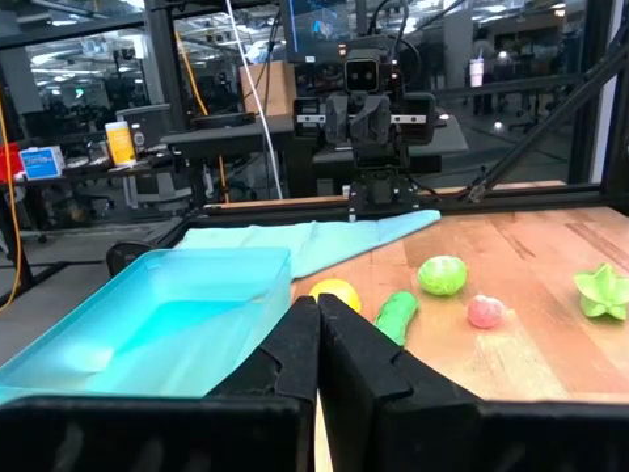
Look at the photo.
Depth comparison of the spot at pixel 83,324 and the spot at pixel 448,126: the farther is the spot at pixel 448,126.
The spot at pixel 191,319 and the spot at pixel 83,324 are 0.4 ft apart.
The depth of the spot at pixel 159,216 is 11.5 ft.
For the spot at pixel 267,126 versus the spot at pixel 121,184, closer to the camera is the spot at pixel 267,126.
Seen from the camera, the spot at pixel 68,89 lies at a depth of 11.2 ft.
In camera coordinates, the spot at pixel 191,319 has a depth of 1.6 ft.
